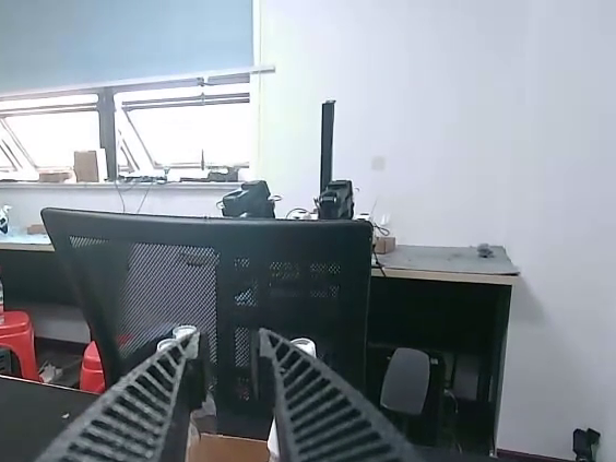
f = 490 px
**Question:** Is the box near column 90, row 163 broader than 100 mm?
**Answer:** Yes

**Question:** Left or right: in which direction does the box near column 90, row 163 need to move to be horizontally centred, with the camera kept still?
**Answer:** Right

